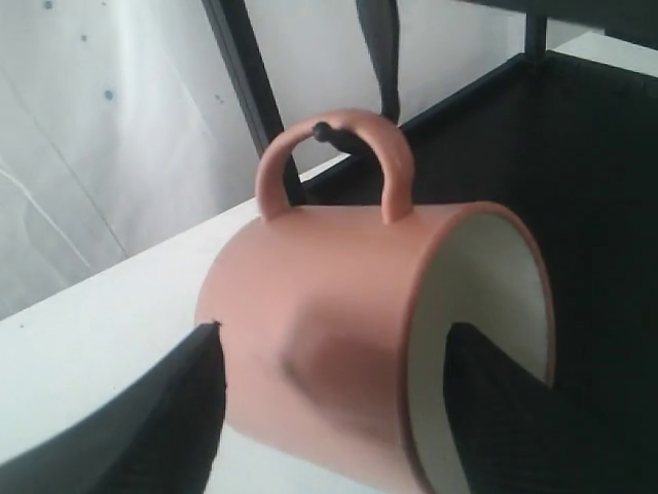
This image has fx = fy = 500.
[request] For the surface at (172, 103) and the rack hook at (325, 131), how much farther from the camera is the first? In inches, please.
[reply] Around 18.8 in
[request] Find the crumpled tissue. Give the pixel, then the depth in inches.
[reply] No crumpled tissue visible
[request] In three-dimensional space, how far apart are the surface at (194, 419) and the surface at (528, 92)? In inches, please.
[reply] Around 13.3 in
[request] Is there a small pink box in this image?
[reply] No
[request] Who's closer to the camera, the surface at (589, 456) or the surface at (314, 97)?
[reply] The surface at (589, 456)
